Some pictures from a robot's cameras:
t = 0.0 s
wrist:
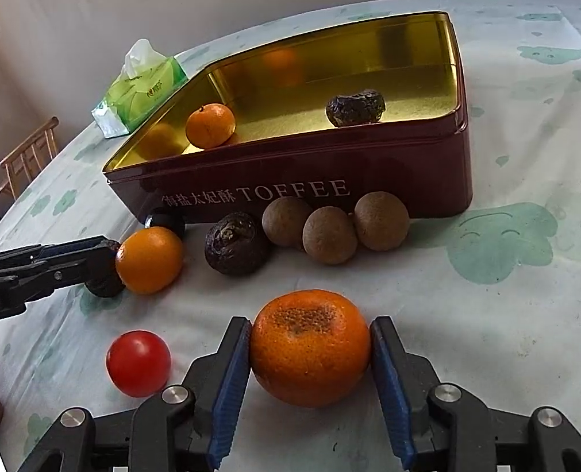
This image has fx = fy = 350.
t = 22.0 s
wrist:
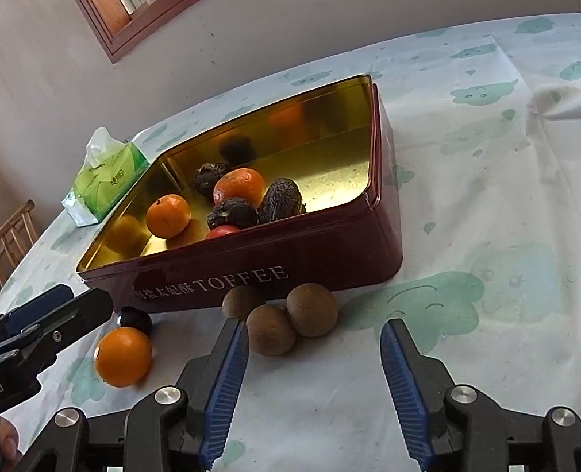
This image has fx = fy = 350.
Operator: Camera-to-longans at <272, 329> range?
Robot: 6.3in
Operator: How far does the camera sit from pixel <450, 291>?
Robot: 5.9in
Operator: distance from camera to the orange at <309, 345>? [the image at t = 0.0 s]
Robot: 4.0in
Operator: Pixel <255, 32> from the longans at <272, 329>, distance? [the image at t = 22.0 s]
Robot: 28.1in
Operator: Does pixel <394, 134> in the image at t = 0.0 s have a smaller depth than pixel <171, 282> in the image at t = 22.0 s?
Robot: Yes
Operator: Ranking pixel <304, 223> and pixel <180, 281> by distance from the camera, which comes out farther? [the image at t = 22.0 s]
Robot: Pixel <180, 281>
